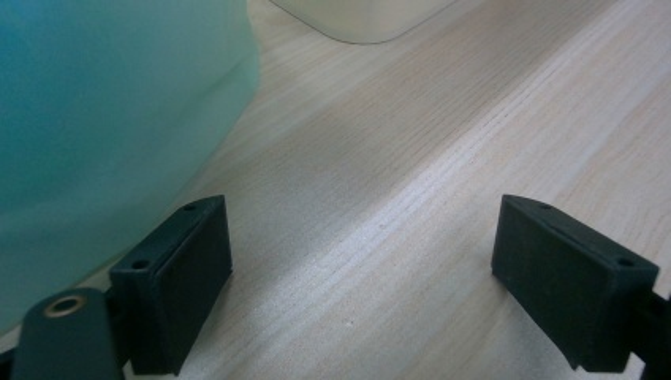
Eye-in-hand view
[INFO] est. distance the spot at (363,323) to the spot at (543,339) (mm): 50
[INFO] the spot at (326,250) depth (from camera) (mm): 107
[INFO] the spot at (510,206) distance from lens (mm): 84
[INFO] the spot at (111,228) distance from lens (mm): 108
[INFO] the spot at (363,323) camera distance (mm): 97
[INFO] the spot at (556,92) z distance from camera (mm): 141
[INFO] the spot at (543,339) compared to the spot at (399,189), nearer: spot at (543,339)
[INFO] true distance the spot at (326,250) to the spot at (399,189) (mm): 33
